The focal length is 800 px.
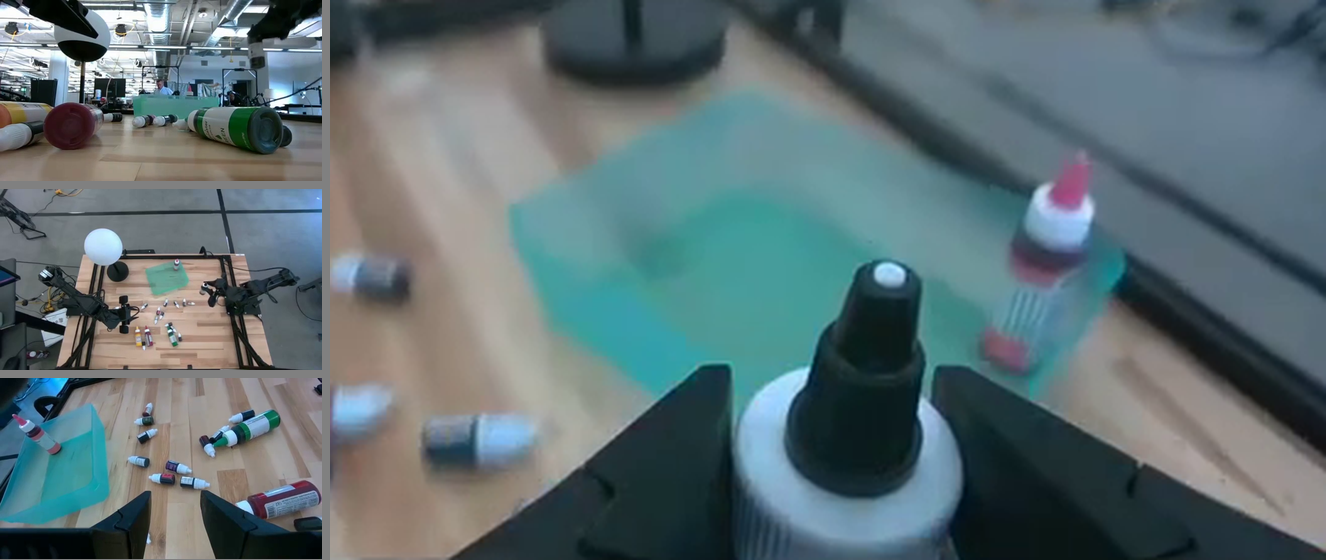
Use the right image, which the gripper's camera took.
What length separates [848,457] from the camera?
8.7 centimetres

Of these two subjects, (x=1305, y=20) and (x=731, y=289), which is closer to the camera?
(x=731, y=289)

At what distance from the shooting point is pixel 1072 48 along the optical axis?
8.749 ft

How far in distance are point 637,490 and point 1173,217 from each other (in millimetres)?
2115

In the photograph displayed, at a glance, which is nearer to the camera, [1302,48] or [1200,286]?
[1200,286]

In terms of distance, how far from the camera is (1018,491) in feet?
0.262

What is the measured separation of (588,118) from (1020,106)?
1.960 meters

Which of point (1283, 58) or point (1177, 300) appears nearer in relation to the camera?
point (1177, 300)

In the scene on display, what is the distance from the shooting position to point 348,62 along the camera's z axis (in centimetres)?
60.9

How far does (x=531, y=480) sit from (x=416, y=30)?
1.548 feet

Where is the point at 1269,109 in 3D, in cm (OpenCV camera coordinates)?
(128.2, -50.1, 243.1)

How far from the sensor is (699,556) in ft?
0.257

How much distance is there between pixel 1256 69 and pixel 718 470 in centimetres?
295.5

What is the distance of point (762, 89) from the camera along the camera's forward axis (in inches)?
24.59

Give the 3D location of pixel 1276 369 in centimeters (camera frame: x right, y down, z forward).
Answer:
(22.2, 4.4, 41.9)

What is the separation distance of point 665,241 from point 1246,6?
3107mm

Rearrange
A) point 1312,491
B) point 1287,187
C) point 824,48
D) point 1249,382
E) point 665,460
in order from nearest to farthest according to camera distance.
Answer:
point 665,460, point 1312,491, point 1249,382, point 824,48, point 1287,187

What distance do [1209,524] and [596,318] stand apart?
0.339 m

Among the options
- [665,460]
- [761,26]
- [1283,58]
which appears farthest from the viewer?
[1283,58]

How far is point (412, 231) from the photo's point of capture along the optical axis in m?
0.464

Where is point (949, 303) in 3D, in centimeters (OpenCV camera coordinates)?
(6.7, 1.3, 45.5)

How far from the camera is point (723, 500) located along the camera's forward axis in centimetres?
9.3

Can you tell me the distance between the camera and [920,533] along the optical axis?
0.087 metres
